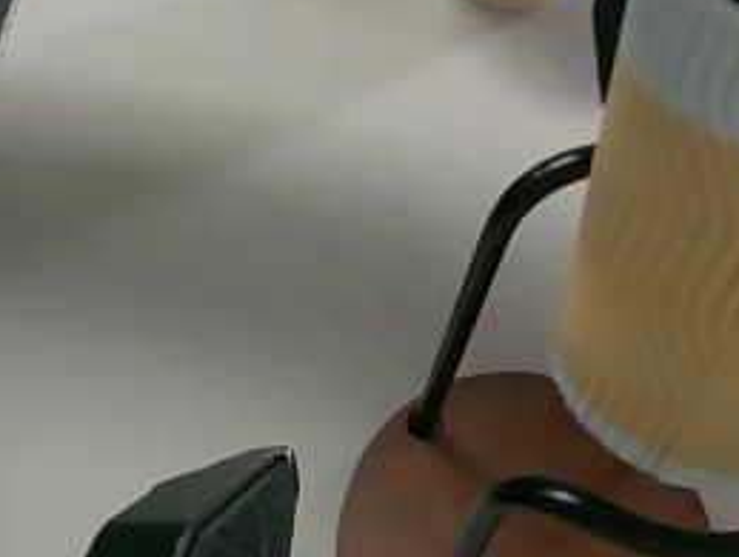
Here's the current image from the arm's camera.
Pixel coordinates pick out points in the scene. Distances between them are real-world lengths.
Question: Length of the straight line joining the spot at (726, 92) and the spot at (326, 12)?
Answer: Approximately 25.9cm

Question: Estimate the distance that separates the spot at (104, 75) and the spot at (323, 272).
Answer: Approximately 9.6cm

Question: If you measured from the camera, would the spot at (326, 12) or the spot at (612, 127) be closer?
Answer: The spot at (612, 127)

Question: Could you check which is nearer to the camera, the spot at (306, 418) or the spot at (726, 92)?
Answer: The spot at (726, 92)

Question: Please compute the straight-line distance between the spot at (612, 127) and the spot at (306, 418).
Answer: Approximately 15.8cm

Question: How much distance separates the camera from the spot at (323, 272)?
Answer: Approximately 34.2cm

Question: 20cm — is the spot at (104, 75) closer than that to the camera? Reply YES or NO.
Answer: NO

